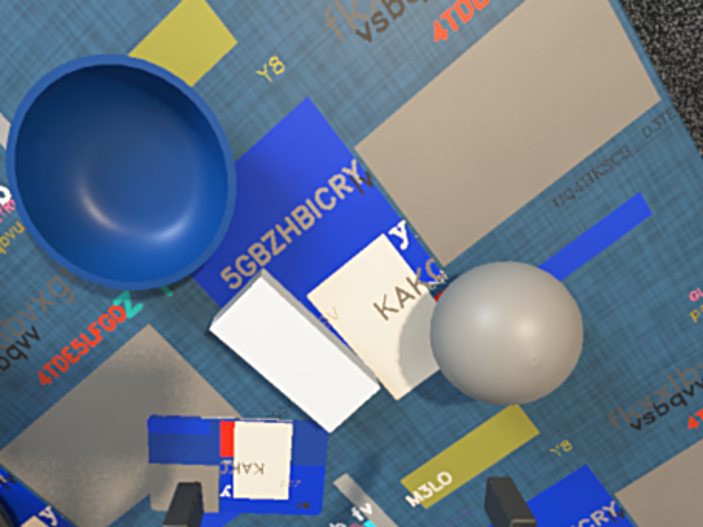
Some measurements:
Along the gripper's forward direction, how far do the fingertips have left to the ball?
1: 21 mm
2: 38 mm
3: 12 mm
2
How far forward until the jaws are level with the card?
1: 176 mm
2: 44 mm
3: 88 mm
4: 354 mm
3
Compute the x-y correction (gripper frame, no approach) needed to point the gripper at the block seen at (294,351). Answer in millimetres.
16 mm to the left / 18 mm up
Does the point at (124,445) lie closer than 170 mm to the tips of the claw?
1: No
2: Yes
2
